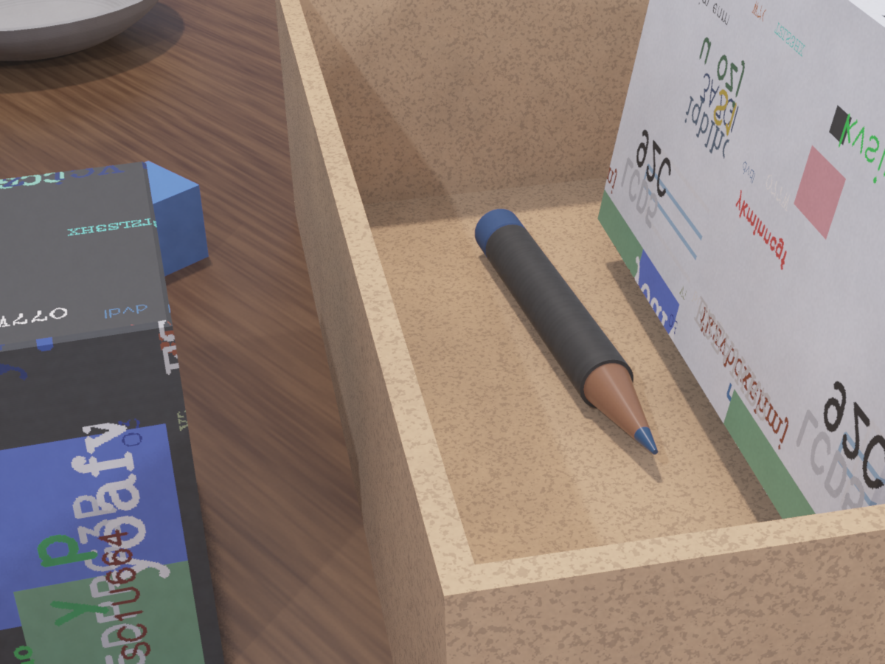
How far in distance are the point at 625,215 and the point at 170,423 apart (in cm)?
16.7

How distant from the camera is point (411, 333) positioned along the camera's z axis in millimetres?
369

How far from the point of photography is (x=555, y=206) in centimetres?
42.8

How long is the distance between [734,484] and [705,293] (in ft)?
0.142

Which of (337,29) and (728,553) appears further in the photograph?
(337,29)

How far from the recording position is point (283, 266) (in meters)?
0.408

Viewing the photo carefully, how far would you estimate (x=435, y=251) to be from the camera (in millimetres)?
406

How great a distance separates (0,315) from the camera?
0.771 feet

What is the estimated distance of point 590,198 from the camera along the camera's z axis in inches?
16.98

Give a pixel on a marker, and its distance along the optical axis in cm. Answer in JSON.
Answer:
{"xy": [563, 323], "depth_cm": 34.6}

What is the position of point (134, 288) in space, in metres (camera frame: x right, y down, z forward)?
(-0.052, -0.007, 0.241)

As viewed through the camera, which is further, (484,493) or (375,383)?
(484,493)

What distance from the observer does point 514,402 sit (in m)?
0.341

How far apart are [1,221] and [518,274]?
0.147 metres

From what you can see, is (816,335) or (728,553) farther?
(816,335)

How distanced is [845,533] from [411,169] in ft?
0.862

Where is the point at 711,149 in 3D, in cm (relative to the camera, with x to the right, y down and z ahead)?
(6.1, -4.1, 32.2)

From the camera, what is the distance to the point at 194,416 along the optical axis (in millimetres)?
345
